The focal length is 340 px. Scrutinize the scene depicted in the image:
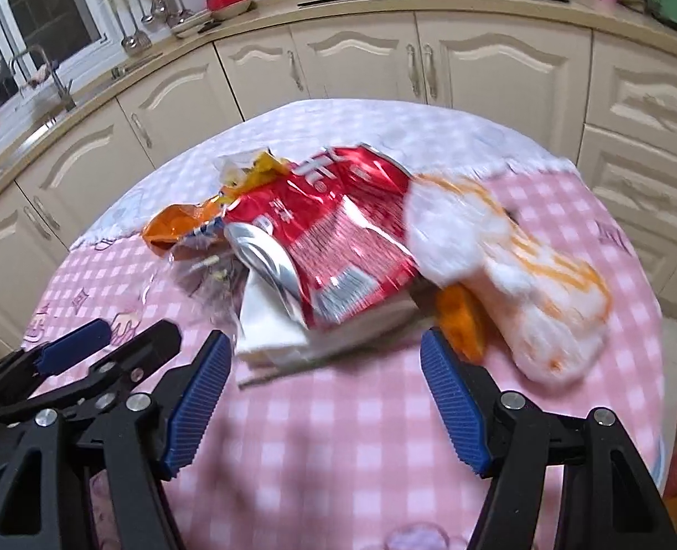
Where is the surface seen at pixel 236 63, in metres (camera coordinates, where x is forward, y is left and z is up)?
(1.022, 0.365, 0.757)

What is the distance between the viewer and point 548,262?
0.430 ft

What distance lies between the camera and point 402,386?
0.17m

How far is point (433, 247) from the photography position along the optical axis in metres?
0.13

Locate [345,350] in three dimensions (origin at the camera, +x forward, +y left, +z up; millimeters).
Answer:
(186, -4, -42)

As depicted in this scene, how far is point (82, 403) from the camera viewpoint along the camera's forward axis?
81 mm

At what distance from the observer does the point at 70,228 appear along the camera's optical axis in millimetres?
842

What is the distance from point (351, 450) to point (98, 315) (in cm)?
24.4

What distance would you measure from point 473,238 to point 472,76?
717 millimetres

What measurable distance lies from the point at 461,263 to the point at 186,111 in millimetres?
1230

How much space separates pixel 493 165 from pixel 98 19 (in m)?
1.82

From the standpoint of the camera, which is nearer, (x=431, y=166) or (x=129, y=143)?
(x=431, y=166)

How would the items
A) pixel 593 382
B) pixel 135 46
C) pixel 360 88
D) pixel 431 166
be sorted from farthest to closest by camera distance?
1. pixel 135 46
2. pixel 360 88
3. pixel 431 166
4. pixel 593 382

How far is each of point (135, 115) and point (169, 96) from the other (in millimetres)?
148

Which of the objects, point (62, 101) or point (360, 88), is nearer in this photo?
point (360, 88)

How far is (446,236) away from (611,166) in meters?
0.77

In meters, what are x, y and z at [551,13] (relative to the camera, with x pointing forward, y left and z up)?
(0.414, -0.422, 0.488)

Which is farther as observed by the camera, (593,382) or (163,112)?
(163,112)

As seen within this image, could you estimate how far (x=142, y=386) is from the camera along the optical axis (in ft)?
0.64

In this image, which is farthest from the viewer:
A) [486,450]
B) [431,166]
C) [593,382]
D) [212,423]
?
[431,166]

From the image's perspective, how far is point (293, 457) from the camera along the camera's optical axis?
15.3cm

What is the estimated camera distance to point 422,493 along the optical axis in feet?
0.42

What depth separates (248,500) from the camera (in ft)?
0.46
